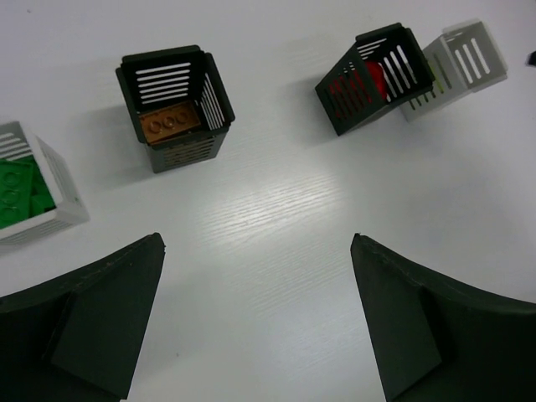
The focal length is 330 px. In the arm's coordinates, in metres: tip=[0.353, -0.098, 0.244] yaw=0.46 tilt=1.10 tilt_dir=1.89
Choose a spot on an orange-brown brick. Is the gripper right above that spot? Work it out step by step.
Orange-brown brick: at (170, 123)
Spot straight below the gripper: (207, 260)
Offset right in the picture ≈ -0.049 m
Offset up in the picture ≈ 0.153 m
Picture right, in the arm's axes = (cos(yaw), sin(yaw)) = (cos(0.46), sin(0.46)) = (0.896, 0.444)
Picture up, in the arm's axes = (-sin(yaw), cos(yaw)) = (-0.444, 0.896)
Move = offset right * picture right + offset up * picture up = -0.049 * (0.896, 0.444) + 0.153 * (-0.444, 0.896) = (-0.112, 0.115) m
New position = tip + move = (0.353, -0.098) + (-0.112, 0.115) = (0.241, 0.017) m
Length of the move = sqrt((-0.112)^2 + 0.115^2) = 0.161 m
Lined up (within 0.02 m)? 0.161 >= 0.02, so no
